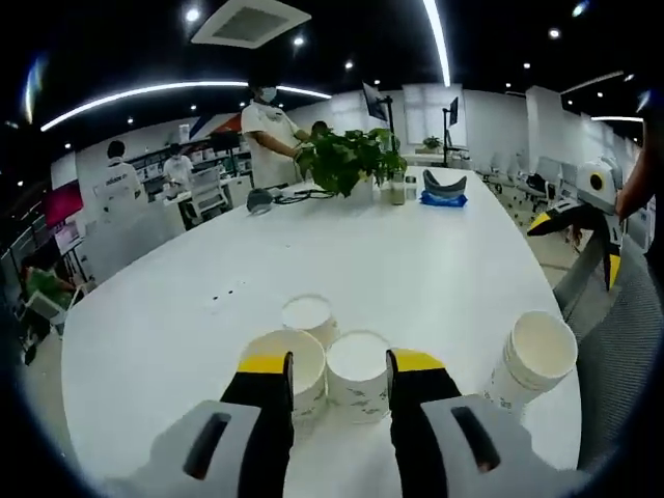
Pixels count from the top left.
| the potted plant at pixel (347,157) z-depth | 63.7 cm |
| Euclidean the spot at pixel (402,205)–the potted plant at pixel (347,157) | 26.9 cm |
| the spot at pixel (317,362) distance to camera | 15.6 cm |
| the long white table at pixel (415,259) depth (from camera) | 43.0 cm |
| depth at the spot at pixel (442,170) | 155.9 cm |
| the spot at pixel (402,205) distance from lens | 75.9 cm |
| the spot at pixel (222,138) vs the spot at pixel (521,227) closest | the spot at pixel (521,227) |
